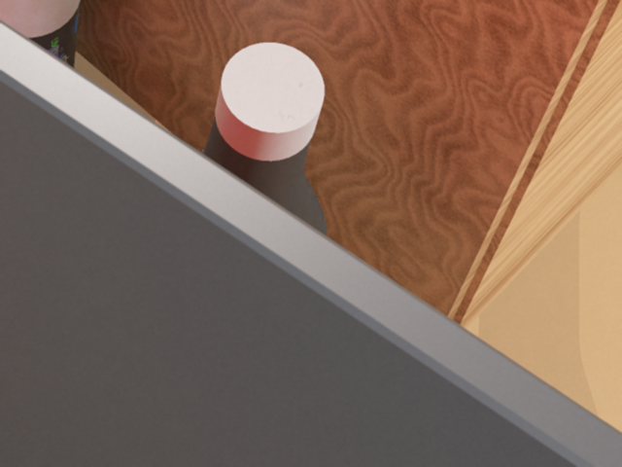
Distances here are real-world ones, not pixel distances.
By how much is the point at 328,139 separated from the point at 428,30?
104 millimetres

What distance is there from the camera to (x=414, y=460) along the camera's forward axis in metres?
0.328

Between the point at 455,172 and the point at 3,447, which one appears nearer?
the point at 3,447

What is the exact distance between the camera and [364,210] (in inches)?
32.56

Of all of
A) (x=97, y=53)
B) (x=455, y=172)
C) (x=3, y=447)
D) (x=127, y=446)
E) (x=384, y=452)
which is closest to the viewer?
(x=384, y=452)

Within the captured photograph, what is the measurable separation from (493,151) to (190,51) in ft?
0.500

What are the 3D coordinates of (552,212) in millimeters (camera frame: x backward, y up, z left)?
(-846, 8, -92)

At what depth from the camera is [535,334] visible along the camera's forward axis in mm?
880

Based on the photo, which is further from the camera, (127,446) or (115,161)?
(127,446)

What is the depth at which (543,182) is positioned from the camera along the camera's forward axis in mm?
774

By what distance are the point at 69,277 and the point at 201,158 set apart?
5.0 centimetres

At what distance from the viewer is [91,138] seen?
1.021 ft

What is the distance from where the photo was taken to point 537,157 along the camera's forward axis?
736mm

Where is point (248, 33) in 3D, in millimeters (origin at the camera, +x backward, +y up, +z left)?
(-798, 72, 22)

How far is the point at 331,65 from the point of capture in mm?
773

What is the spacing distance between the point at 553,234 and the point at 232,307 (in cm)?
58.0

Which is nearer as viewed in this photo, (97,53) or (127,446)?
(127,446)

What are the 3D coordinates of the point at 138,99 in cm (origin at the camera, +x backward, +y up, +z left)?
(-89.7, 5.4, 6.9)

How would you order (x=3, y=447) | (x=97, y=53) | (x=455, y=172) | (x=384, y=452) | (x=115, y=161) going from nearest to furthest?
(x=115, y=161) → (x=384, y=452) → (x=3, y=447) → (x=455, y=172) → (x=97, y=53)

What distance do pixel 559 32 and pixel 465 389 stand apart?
377mm

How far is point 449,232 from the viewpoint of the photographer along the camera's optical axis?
794 millimetres

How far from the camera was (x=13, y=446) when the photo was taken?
1.411ft

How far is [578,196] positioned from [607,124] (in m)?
0.076
